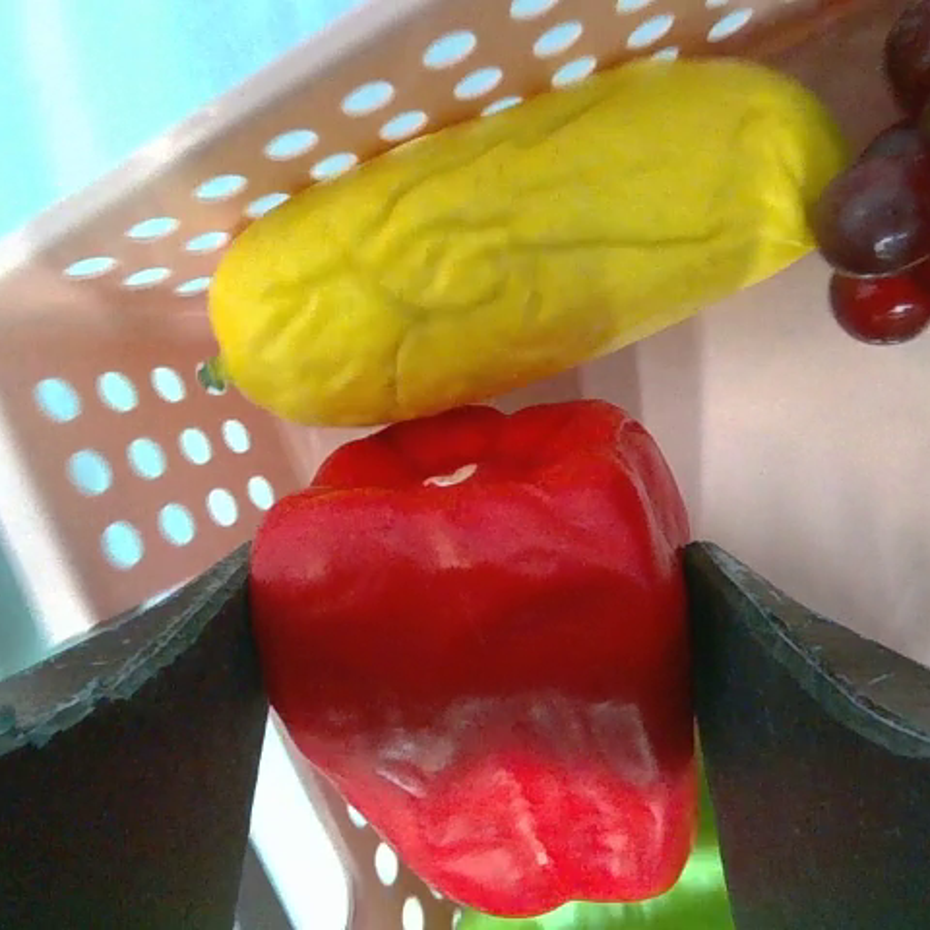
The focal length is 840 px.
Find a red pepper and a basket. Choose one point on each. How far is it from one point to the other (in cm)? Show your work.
Red pepper: pixel (465, 589), depth ~ 11.2 cm
Basket: pixel (865, 460), depth ~ 18.2 cm
Difference across the image ~ 8.8 cm
Depth difference = 18.2 - 11.2 = 7.0 cm
Distance = sqrt(difference across the image**2 + depth difference**2) = sqrt(8.8**2 + 7.0**2) = 11.2 cm
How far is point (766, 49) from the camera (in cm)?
17.3
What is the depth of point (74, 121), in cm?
22.3
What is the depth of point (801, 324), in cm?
18.2
